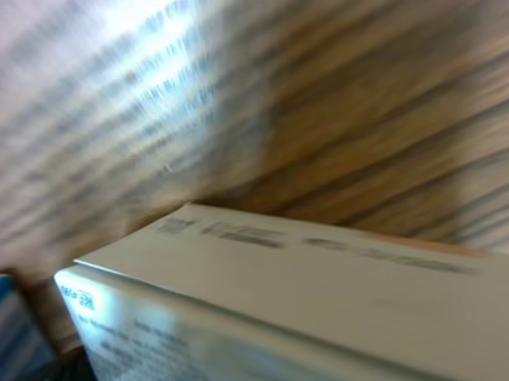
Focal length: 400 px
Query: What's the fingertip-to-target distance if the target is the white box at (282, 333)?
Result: 4.0 cm
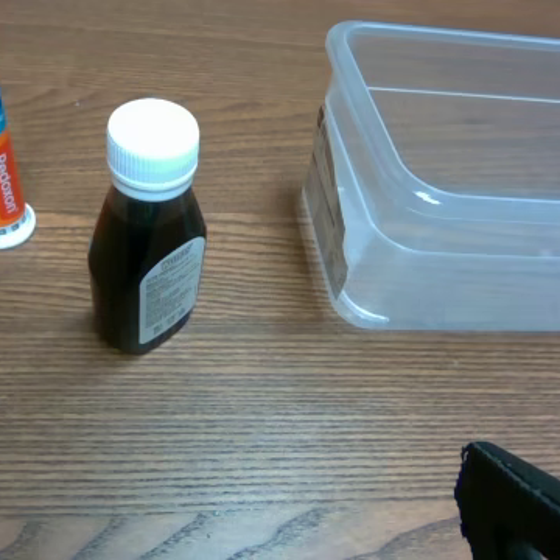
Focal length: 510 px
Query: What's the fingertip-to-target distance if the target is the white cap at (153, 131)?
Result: 10.3 cm
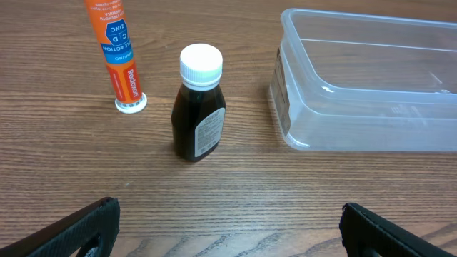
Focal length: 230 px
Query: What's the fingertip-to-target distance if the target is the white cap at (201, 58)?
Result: 10.4 cm
